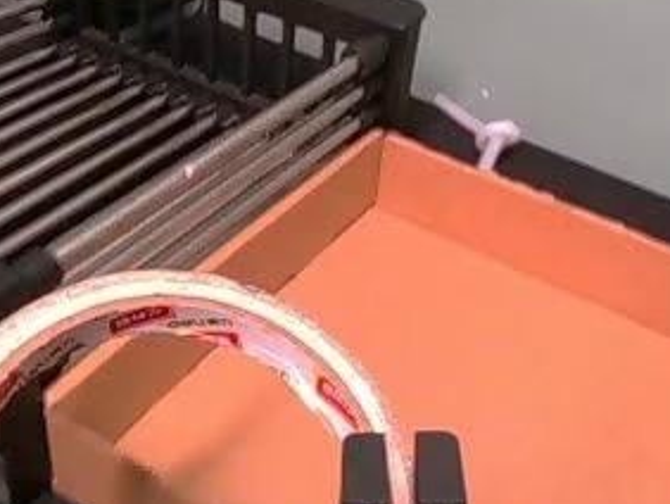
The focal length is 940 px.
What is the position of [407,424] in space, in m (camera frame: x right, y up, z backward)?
(0.026, -0.060, -0.333)

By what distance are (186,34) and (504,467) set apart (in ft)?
0.950

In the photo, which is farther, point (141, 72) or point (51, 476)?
point (141, 72)

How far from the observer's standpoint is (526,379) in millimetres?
354

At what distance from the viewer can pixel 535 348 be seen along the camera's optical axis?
368 millimetres

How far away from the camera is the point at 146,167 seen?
42.5 cm

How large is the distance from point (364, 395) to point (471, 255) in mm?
232

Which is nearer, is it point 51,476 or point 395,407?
point 51,476

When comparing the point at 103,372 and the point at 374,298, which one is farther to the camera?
the point at 374,298

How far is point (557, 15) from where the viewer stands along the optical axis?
463 mm

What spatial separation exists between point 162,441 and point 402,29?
0.634ft

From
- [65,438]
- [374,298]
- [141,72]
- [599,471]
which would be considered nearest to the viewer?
[65,438]

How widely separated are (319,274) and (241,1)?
13.8 cm

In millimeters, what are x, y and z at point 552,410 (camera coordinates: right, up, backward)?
(79, -57, -343)

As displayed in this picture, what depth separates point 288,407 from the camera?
0.335 m

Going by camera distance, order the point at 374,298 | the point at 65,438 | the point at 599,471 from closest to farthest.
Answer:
1. the point at 65,438
2. the point at 599,471
3. the point at 374,298

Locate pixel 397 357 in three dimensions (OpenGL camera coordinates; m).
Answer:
(0.024, -0.039, -0.358)

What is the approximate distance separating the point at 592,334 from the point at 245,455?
5.88 inches

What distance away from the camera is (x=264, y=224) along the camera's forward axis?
352mm

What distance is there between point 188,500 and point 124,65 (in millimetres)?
302

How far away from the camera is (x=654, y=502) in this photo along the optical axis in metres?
0.313

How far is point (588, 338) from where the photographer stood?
0.375 metres

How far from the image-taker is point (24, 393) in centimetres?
27.0
